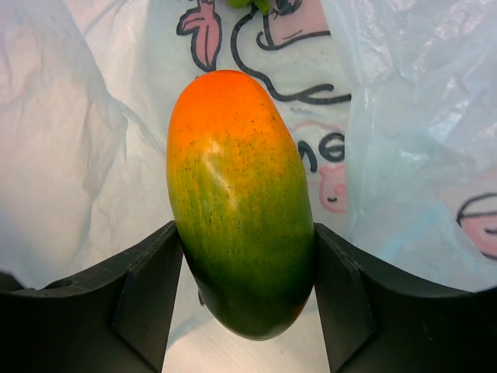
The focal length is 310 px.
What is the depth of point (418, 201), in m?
0.206
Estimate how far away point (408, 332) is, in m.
0.055
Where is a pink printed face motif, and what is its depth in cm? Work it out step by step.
Position in the image: (331, 186)
Endpoints: (331, 167), (333, 212)
Apparent size = √((333 - 331)² + (212 - 167)²) = 45 px
Physical size ≈ 3.3 cm
Distance = focal length · physical size / apparent size = 310 · 3.3 / 45 = 22.7 cm
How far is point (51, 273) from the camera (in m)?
0.335
